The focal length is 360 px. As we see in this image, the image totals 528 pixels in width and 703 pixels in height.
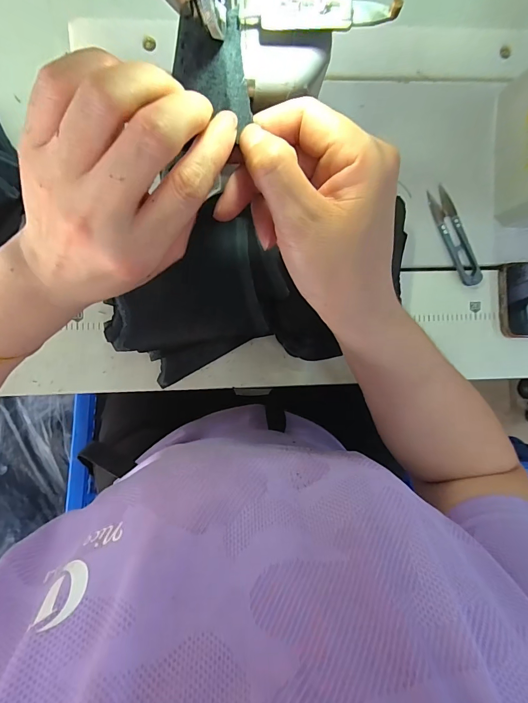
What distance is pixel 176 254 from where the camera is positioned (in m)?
0.212

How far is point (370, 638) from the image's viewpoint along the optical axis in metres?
0.154

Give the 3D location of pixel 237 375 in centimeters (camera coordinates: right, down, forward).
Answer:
(-2.6, 2.4, 35.3)

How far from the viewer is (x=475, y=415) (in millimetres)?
269

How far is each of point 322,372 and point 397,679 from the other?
0.239 metres

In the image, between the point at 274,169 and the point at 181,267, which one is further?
the point at 181,267

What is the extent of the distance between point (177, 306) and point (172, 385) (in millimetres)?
99

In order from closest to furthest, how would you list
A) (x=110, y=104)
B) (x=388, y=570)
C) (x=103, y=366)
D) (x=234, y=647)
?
(x=110, y=104) → (x=234, y=647) → (x=388, y=570) → (x=103, y=366)

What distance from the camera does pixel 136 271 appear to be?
162 mm

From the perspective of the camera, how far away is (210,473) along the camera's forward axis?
207 millimetres

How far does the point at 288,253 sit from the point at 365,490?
0.464 ft

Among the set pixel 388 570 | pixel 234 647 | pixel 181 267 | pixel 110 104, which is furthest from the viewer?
pixel 181 267

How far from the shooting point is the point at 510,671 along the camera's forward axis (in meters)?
0.148

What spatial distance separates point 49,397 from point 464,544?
2.358 ft

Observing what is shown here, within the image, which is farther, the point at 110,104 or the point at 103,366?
the point at 103,366

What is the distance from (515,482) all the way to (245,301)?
10.04 inches

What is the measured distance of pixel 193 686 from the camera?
0.460 ft

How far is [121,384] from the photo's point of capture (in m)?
0.347

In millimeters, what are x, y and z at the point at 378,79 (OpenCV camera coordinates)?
(111, -263, 345)

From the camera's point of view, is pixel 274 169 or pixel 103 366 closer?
pixel 274 169

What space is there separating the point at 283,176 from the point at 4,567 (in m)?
0.237

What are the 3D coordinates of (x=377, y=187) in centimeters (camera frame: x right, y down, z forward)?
(5.1, -7.3, 15.9)

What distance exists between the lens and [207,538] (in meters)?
0.180
